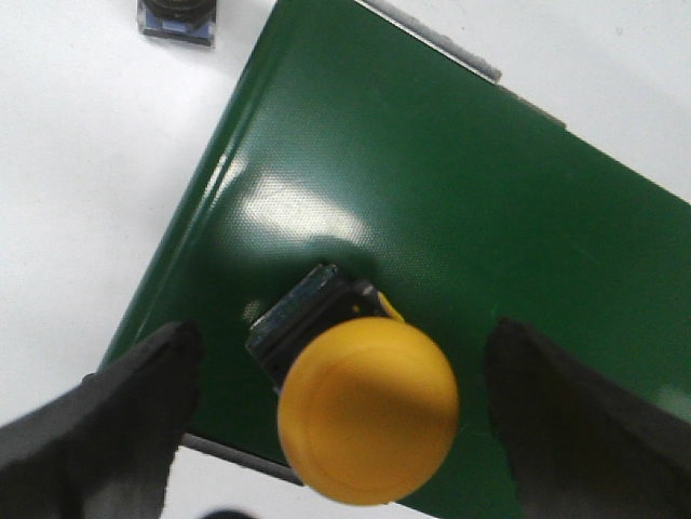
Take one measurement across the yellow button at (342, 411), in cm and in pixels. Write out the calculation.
Physical size ≈ 4.1 cm
Edges: (279, 411), (458, 411)
Size in the image = 458 - 279 = 179 px
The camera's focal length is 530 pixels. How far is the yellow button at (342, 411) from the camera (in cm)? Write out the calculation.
Distance from the camera = focal length × physical size / size in the image = 530 × 4.1 / 179 = 12.1 cm
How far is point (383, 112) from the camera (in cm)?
18.1
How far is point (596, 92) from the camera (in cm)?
27.6
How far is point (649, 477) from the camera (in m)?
0.07
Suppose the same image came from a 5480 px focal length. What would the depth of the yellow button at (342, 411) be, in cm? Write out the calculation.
Distance from the camera = focal length × physical size / size in the image = 5480 × 4.1 / 179 = 125.5 cm
